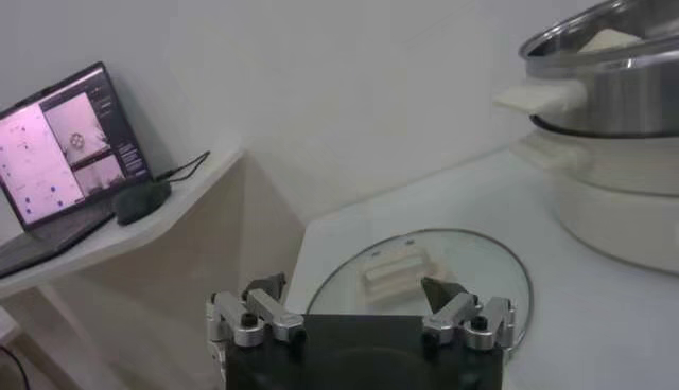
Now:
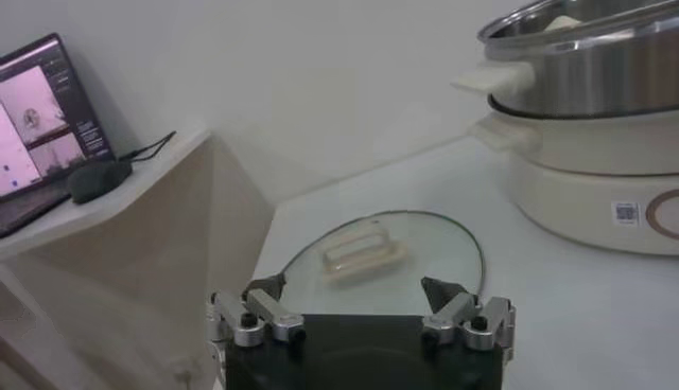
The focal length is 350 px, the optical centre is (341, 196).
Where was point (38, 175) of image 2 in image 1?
[81, 195]
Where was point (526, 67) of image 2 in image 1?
[577, 85]
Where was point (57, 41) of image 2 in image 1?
[102, 70]
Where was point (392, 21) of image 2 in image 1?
[422, 38]
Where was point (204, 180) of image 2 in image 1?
[236, 198]
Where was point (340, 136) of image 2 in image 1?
[370, 153]
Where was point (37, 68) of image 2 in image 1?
[83, 95]
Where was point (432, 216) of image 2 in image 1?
[470, 235]
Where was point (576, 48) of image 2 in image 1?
[630, 66]
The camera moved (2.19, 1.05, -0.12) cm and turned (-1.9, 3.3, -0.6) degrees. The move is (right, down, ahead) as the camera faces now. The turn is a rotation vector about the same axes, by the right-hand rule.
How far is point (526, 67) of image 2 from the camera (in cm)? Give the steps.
Match in image 1: (577, 85)
Lens distortion: small
Without the rotation = (577, 85) rotated by (1.9, -3.3, 0.6) degrees = (552, 79)
Disparity in x = 552 - 526 = 26 px
Pixels from centre = 552 - 341 = 211 px
Depth = (focal length * move right - pixels from centre * move ahead) / disparity = (350 * 2.19 - 211 * (-0.12)) / 26 = (766.5 - (-25.32)) / 26 = 791.82 / 26 = 30.5 cm
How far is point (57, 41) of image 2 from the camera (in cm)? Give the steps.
Match in image 1: (102, 70)
Lens distortion: small
Without the rotation = (102, 70) rotated by (1.9, -3.3, 0.6) degrees = (69, 48)
Disparity in x = 69 - 57 = 12 px
Pixels from centre = 69 - 341 = -272 px
Depth = (focal length * move right - pixels from centre * move ahead) / disparity = (350 * 2.19 - (-272) * (-0.12)) / 12 = (766.5 - 32.64) / 12 = 733.86 / 12 = 61.2 cm
